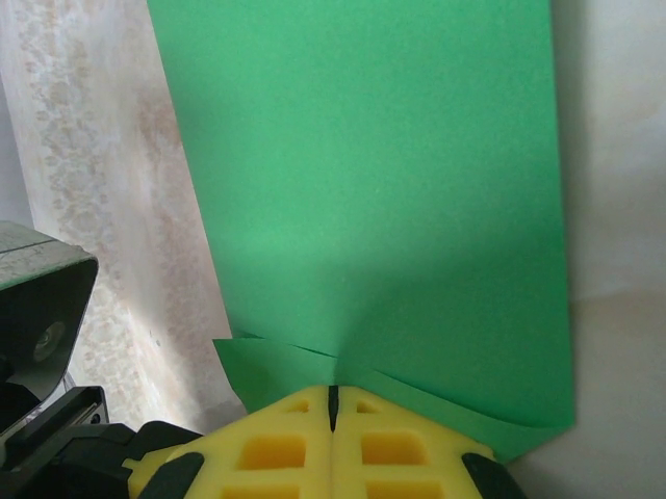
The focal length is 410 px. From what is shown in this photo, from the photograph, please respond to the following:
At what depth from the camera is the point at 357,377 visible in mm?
91

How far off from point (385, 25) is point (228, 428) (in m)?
0.07

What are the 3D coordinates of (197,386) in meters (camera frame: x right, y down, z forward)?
(-0.057, 0.056, 0.171)

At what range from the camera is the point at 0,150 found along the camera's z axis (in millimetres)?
513

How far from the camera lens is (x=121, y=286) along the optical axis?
0.24m

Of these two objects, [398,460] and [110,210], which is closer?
[398,460]

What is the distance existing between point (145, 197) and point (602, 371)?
6.78 inches

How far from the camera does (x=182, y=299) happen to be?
0.16 m

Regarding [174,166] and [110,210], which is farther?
[110,210]

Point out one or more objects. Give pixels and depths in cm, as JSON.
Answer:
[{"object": "paper", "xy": [375, 187], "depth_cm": 7.7}]

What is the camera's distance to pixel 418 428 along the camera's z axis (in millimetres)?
70

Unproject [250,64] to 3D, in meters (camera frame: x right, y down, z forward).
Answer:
(-0.020, -0.046, 0.099)

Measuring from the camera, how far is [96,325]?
0.32m

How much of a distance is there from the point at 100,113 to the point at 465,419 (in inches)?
8.41

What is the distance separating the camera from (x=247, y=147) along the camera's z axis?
0.11 m

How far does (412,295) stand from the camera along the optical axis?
7.5cm

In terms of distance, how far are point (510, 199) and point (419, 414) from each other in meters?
0.04

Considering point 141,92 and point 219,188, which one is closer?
point 219,188
